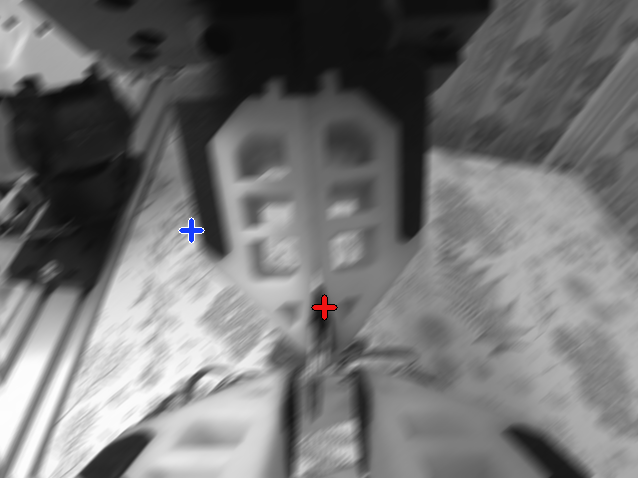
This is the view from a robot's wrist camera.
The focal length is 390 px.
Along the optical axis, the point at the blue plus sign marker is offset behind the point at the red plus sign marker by 330 millimetres.
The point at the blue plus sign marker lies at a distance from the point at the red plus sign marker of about 360 millimetres.
